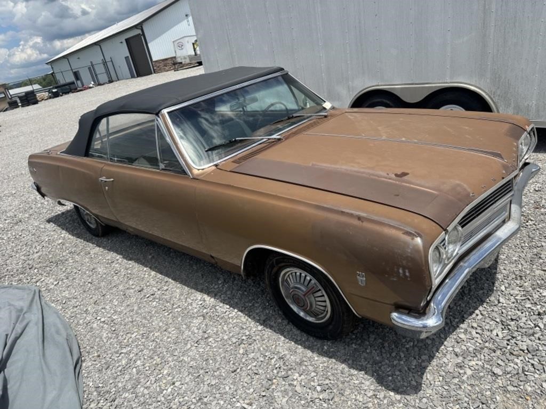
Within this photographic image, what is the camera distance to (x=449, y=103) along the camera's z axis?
495cm

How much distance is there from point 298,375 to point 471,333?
1126 millimetres

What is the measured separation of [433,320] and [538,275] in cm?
144

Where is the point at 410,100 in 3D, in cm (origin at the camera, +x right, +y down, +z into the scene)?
(179, -135, 516)

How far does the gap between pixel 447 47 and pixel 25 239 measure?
5.80m

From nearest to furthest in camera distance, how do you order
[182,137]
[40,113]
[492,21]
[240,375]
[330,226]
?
[330,226], [240,375], [182,137], [492,21], [40,113]

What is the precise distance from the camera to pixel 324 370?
2.46m

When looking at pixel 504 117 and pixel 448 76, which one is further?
pixel 448 76

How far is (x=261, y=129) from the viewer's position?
11.0ft

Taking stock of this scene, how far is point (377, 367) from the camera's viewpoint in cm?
242

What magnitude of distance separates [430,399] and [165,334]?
6.26 feet

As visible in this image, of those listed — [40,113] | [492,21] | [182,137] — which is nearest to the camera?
[182,137]

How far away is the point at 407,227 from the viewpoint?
1.94 metres

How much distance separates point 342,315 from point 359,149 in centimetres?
117

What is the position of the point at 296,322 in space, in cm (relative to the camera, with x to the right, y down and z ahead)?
(17, 83, 278)

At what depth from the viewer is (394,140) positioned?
2.94m

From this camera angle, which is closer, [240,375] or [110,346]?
[240,375]

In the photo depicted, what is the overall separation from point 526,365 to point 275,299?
1550mm

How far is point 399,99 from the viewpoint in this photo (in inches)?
211

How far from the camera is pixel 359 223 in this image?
6.73ft

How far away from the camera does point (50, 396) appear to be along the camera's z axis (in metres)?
2.45

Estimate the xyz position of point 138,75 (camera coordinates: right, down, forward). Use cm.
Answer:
(-1044, -999, 3078)

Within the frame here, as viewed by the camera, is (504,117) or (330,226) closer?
(330,226)
